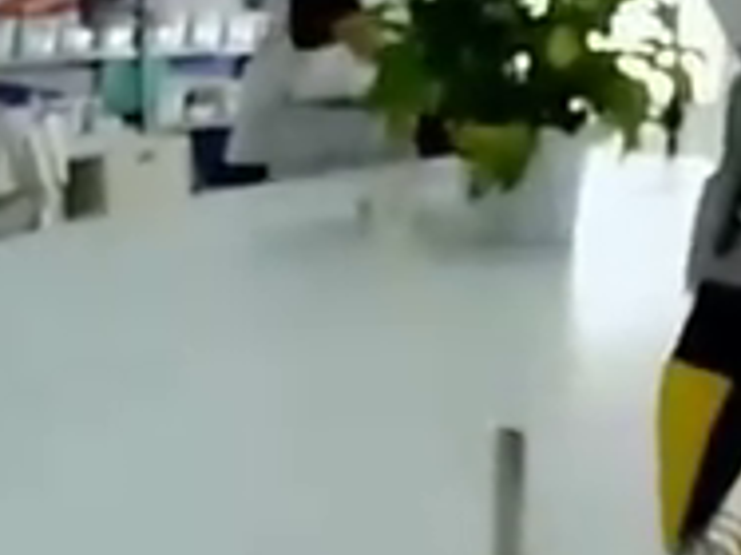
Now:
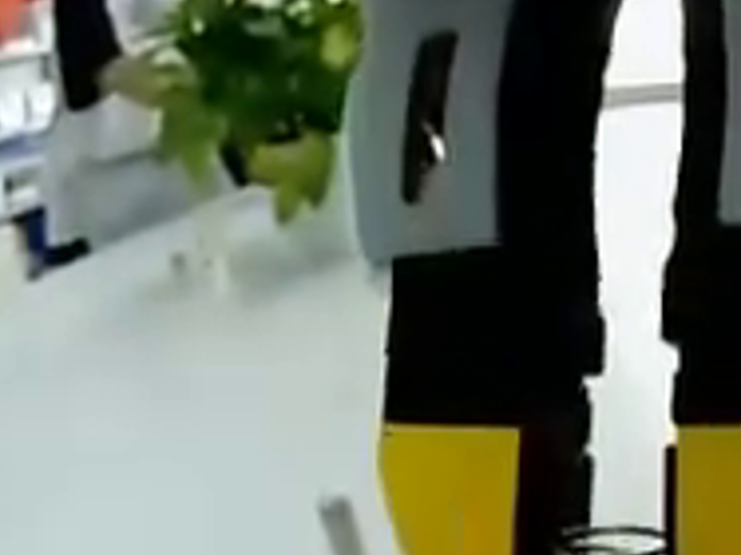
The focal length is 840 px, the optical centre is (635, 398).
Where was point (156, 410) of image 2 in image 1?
[324, 332]
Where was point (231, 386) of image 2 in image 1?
[401, 329]
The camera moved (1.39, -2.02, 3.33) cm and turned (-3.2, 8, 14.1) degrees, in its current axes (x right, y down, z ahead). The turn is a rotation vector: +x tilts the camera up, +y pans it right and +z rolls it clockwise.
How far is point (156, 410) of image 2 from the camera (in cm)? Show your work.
Match in image 1: (324, 332)
Lens distortion: too large to triangulate
Estimated depth ≈ 49.9 cm
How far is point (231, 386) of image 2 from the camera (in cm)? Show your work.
Match in image 1: (401, 329)
Lens distortion: too large to triangulate
Estimated depth ≈ 51.8 cm
